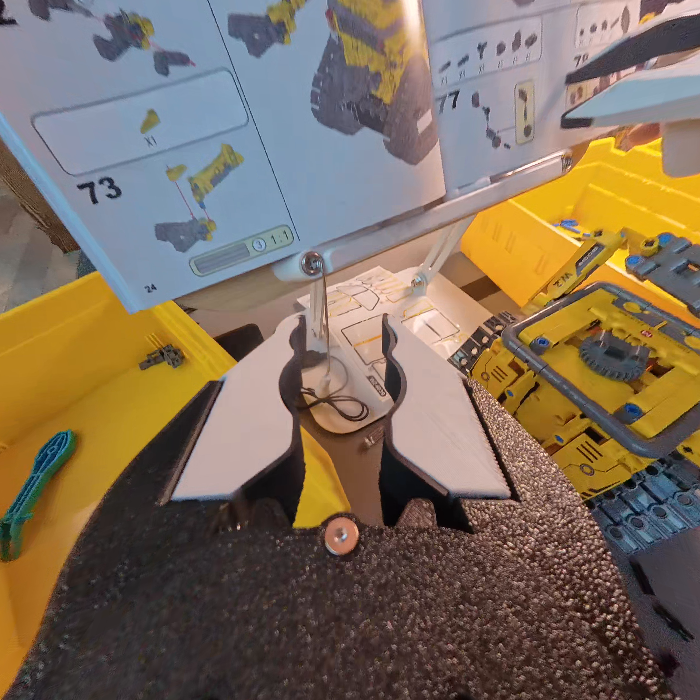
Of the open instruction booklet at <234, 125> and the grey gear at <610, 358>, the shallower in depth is the open instruction booklet.
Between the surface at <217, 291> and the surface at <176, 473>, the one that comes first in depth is the surface at <176, 473>.
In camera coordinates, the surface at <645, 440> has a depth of 12.8 cm.
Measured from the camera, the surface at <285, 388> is 9.4 cm away.
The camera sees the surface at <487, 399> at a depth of 8.7 cm.
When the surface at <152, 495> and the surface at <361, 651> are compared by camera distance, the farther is the surface at <152, 495>.
